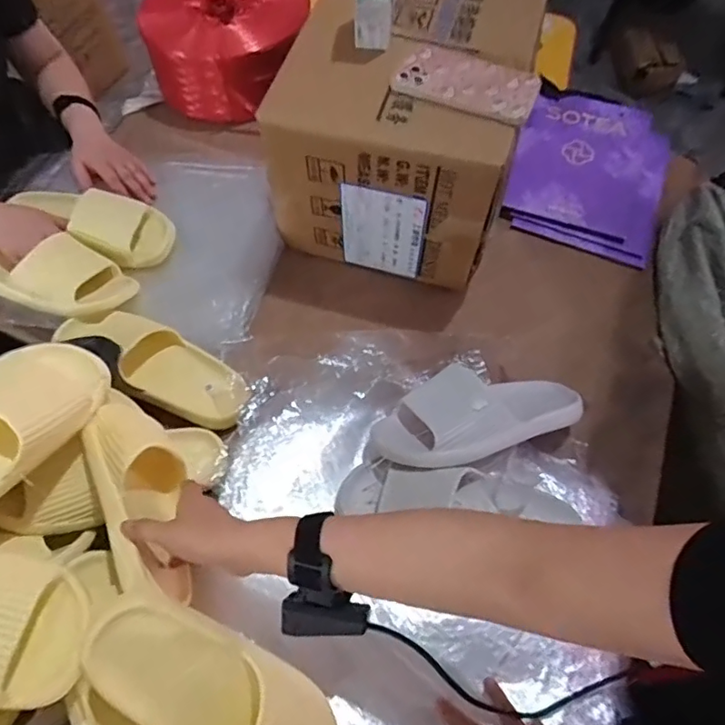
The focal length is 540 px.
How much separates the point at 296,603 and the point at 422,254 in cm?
45.4

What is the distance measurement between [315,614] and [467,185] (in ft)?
1.46

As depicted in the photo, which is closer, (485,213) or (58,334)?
(485,213)

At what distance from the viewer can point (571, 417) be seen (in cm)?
62.9

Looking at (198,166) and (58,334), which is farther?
(198,166)

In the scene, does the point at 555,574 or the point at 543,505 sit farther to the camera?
the point at 543,505

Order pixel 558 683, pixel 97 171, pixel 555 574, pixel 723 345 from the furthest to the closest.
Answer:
1. pixel 97 171
2. pixel 723 345
3. pixel 558 683
4. pixel 555 574

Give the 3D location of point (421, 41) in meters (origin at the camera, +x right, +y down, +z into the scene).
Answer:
(0.068, -0.373, 0.629)

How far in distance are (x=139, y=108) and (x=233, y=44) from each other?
0.19 meters

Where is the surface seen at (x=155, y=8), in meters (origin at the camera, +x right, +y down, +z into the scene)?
(-0.311, -0.532, 0.816)

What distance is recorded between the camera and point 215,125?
912 millimetres

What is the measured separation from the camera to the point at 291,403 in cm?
63.7

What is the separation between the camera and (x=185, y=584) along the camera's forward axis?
516 mm

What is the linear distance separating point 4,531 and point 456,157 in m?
0.58

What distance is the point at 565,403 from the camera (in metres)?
0.63

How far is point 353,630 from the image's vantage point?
432mm

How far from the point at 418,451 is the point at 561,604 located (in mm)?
278

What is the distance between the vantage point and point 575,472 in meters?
0.63

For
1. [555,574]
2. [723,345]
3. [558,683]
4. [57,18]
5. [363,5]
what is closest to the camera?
[555,574]

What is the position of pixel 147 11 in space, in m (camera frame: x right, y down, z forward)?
(-0.324, -0.529, 0.817)

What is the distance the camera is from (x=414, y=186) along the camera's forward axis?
24.06 inches

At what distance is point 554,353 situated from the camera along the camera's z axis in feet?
2.30

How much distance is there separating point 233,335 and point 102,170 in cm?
34.0
